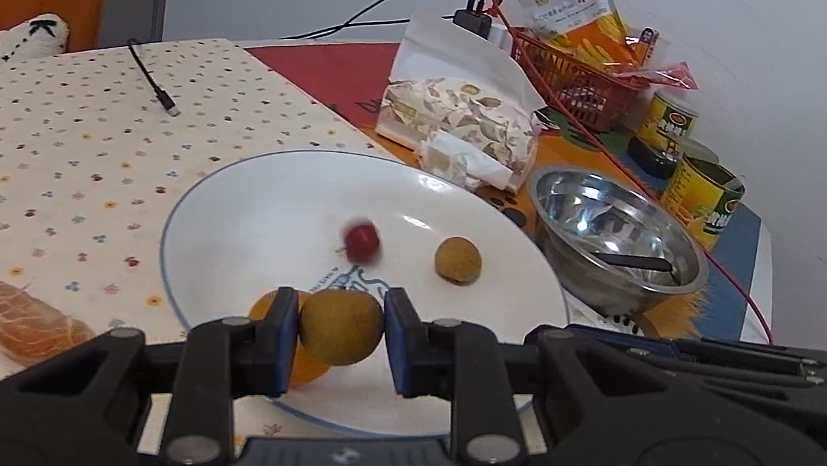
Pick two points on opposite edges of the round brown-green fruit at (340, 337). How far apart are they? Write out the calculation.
True size: about 2.2 cm
Edge pixels: (338, 365), (344, 289)
Size in the image = sqrt((344 - 338)^2 + (365 - 289)^2) = 76 px
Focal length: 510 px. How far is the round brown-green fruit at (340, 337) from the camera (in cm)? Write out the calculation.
Depth = focal length * true size / size in the image = 510 * 2.2 / 76 = 14.8 cm
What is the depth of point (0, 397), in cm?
6.1
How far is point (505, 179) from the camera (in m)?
0.39
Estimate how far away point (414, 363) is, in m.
0.10
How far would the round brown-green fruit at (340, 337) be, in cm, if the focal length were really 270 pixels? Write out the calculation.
Depth = focal length * true size / size in the image = 270 * 2.2 / 76 = 7.8 cm
